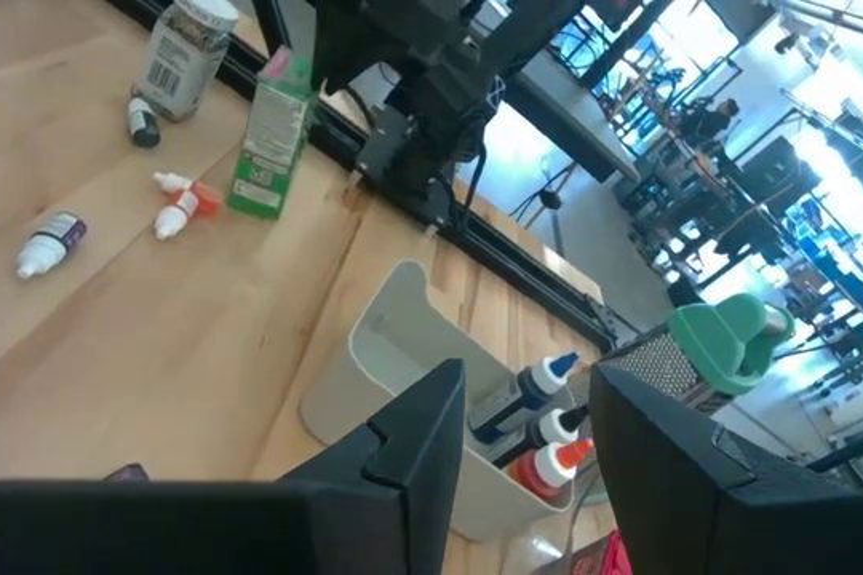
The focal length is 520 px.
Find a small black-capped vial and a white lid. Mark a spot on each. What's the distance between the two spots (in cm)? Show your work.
Small black-capped vial: at (144, 130), depth ≈ 40.5 cm
White lid: at (552, 471), depth ≈ 34.5 cm
Gap across the image ≈ 39.9 cm
Depth gap = 40.5 - 34.5 = 6.0 cm
Straight-line distance = √(gap across the image² + depth gap²) = √(39.9² + 6.0²) = 40.3 cm
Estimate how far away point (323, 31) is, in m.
0.37
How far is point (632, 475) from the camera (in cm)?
8.3
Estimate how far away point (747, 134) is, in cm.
443.2
